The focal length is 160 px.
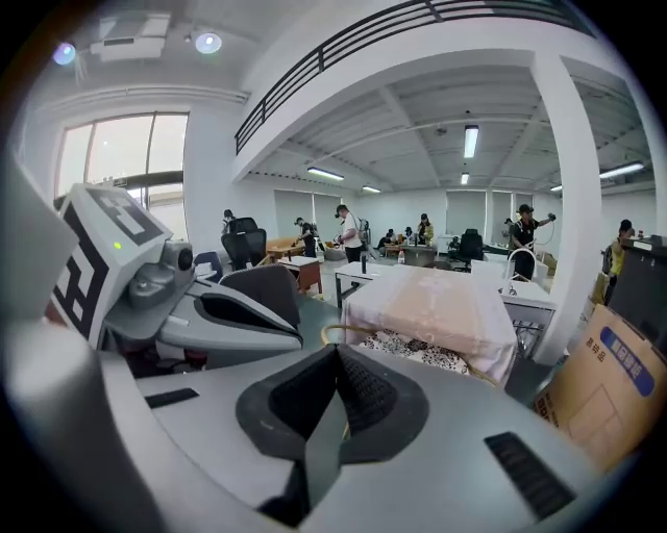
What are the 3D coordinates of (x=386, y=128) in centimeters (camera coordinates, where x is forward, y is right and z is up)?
(196.6, 79.4, 221.5)

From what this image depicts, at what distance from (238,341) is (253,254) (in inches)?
73.43

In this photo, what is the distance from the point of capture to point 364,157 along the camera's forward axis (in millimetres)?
3130

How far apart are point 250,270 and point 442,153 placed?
4.168 meters

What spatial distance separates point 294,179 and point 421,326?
5.108 meters

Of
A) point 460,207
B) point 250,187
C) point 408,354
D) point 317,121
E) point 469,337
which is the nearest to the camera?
point 469,337

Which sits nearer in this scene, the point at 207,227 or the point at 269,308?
the point at 269,308

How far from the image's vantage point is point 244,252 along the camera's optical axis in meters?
1.624

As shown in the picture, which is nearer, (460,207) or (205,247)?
(205,247)

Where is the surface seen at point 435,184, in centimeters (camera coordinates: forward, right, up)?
(450.8, 338.1, 282.1)

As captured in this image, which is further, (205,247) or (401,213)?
(401,213)

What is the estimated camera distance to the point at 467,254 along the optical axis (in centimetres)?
312.9

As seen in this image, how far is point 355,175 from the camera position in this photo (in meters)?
3.907

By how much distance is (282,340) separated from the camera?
10.1 centimetres

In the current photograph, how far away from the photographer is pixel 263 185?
3.769 meters

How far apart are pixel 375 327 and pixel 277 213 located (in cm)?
446.2

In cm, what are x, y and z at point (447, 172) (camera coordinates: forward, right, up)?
(352.3, 316.7, 270.2)

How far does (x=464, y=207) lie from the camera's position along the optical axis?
4226mm

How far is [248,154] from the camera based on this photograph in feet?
7.728

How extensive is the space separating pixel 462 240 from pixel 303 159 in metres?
4.215

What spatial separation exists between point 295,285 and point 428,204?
5.739m

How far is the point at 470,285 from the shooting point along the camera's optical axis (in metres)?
0.633

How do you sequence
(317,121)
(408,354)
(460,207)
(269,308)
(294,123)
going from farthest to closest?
1. (460,207)
2. (317,121)
3. (294,123)
4. (269,308)
5. (408,354)
